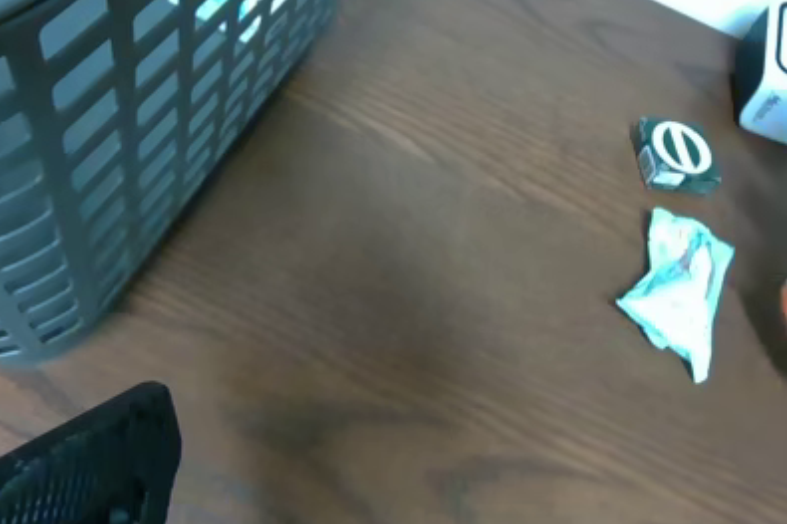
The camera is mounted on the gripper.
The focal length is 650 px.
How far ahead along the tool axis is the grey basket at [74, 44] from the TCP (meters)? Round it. Approx. 0.11 m.
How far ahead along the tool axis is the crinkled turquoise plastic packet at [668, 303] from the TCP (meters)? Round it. Approx. 0.30 m.
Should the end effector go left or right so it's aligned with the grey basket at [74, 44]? Confirmed: left.
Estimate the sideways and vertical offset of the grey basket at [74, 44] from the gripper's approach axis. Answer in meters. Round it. The in-plane displacement from the gripper axis to the grey basket at [74, 44] amounts to 0.11 m to the left and 0.03 m up.
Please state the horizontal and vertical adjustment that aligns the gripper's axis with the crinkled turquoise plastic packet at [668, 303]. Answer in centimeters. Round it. Move the gripper 13 cm to the right and 19 cm down.
